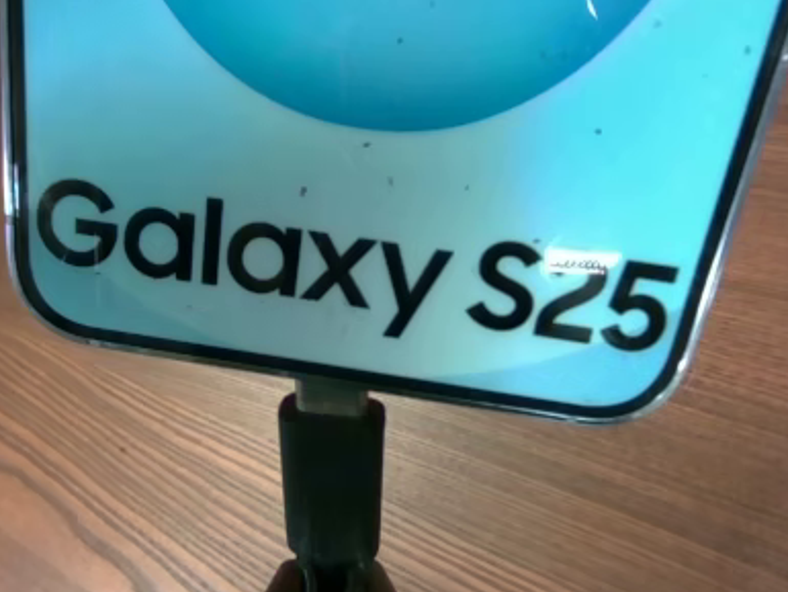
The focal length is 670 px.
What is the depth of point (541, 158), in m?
0.064
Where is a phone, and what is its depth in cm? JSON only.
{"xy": [377, 183], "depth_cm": 6.7}
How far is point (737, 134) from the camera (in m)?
0.061
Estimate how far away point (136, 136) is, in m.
0.070
